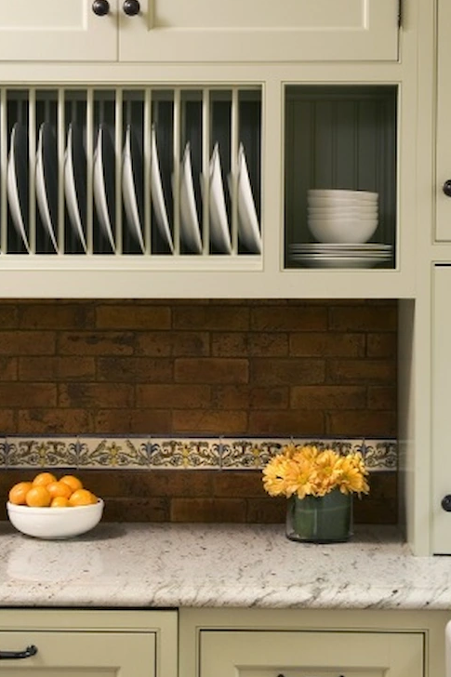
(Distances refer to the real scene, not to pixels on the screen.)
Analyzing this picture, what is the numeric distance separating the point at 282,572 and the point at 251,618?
0.40 ft

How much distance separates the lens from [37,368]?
2.58 metres

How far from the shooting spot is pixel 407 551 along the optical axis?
2.26 meters

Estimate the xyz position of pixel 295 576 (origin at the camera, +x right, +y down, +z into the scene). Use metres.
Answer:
(0.13, 0.43, 2.07)

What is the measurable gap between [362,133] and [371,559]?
92 cm

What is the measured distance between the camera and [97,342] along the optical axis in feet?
8.46

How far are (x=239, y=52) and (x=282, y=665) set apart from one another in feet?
3.71

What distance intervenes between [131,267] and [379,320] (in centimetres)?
62

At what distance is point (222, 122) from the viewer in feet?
8.19

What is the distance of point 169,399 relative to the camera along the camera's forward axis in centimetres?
257

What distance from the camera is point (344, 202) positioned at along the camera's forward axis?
227 cm

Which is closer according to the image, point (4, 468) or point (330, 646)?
point (330, 646)

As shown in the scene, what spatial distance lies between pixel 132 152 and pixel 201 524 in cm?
83

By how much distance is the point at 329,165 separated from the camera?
8.28 feet

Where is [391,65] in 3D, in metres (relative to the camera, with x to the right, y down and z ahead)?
(0.32, -0.52, 2.18)

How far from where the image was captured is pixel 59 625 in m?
1.99

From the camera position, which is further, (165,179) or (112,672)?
(165,179)

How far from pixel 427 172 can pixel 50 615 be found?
1.06 m

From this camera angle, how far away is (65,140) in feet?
7.79

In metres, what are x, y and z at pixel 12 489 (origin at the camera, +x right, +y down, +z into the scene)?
(-0.44, 0.32, 2.41)
